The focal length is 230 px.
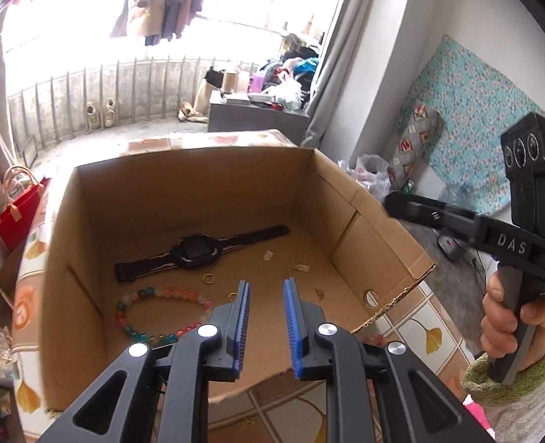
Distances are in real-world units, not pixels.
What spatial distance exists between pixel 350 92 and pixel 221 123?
891mm

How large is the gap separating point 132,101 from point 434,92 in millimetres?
2492

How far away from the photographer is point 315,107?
146.3 cm

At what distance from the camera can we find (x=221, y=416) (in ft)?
0.45

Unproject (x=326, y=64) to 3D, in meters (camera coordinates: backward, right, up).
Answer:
(-1.217, 0.361, 1.030)

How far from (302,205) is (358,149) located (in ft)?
4.44

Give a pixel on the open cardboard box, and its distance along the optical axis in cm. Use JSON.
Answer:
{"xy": [200, 193], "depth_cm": 26.2}

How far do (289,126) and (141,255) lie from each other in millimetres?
1152

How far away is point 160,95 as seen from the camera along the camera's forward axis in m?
1.68

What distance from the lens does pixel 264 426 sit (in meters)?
0.14

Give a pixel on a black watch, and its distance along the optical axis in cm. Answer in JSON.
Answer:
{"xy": [196, 250], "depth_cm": 24.7}

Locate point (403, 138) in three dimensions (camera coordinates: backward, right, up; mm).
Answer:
(-1451, 994, 633)

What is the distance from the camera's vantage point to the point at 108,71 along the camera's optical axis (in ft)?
3.91

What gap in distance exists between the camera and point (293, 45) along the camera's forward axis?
1.90 metres

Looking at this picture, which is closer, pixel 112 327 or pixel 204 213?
pixel 112 327

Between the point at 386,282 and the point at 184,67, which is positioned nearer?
the point at 386,282

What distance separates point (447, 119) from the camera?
4.081 feet

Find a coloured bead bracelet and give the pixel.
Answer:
(163, 313)

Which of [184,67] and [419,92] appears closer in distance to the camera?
[419,92]

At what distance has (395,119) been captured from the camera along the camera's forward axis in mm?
1546
